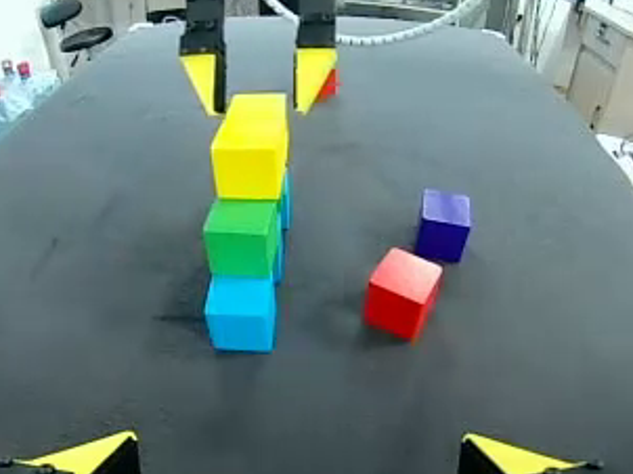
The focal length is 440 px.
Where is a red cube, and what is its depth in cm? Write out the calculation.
Position in the image: (405, 282)
Endpoints: (386, 329), (415, 257)
Span in pixels = √((415 − 386)² + (329 − 257)²) = 78 px
Real span ≈ 4.0 cm
Depth = focal length × real span / span in pixels = 440 × 4.0 / 78 = 22.6 cm
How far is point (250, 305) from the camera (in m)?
0.205
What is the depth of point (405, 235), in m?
0.283
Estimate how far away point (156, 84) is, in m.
0.480
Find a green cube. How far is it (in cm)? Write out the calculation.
Position in the image: (242, 233)
Endpoints: (242, 200), (242, 275)
Span in pixels = 275 − 200 = 75 px
Real span ≈ 3.6 cm
Depth = focal length × real span / span in pixels = 440 × 3.6 / 75 = 21.1 cm
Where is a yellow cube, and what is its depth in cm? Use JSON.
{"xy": [250, 145], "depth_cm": 19.1}
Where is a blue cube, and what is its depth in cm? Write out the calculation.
Position in the image: (242, 303)
Endpoints: (241, 279), (241, 351)
Span in pixels = 351 − 279 = 72 px
Real span ≈ 3.6 cm
Depth = focal length × real span / span in pixels = 440 × 3.6 / 72 = 22.0 cm
